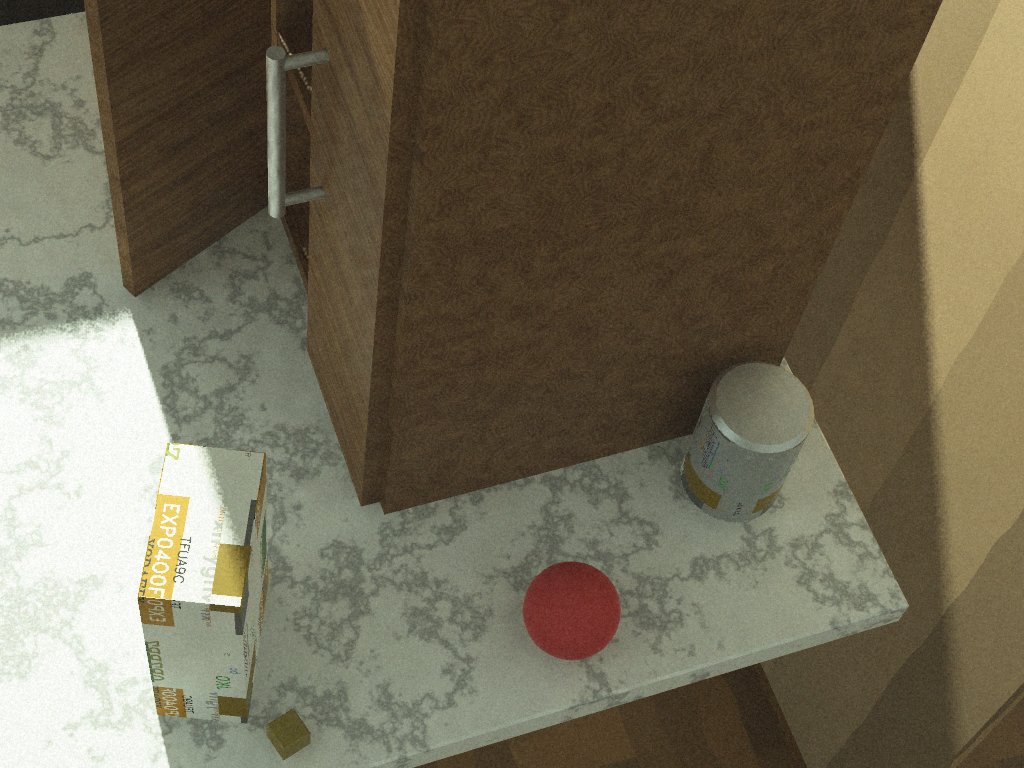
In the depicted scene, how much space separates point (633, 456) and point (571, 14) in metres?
0.502

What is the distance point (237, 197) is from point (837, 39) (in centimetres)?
54.6

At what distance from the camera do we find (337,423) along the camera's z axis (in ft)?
4.095

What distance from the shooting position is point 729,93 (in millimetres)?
948

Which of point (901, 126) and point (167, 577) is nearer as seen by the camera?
point (167, 577)

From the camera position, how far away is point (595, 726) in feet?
6.688

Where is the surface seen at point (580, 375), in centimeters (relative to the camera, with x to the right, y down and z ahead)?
(4.6, -0.6, 116.3)

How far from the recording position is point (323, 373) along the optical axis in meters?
1.255

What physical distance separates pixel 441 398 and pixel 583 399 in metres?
0.118

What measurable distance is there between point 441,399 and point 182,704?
259 millimetres

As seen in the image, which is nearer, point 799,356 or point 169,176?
point 169,176

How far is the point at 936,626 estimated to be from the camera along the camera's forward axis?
5.413ft

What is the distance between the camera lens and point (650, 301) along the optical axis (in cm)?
111.1

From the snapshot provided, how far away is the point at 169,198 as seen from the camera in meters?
1.252

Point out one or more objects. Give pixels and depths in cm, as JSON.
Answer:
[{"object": "box", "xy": [206, 582], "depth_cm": 99.7}, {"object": "block", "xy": [288, 734], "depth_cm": 112.3}]

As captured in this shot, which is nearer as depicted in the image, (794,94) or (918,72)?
(794,94)

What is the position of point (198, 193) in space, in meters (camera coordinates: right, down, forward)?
(-0.231, -0.140, 1.277)

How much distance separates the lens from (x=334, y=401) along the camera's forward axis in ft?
4.063
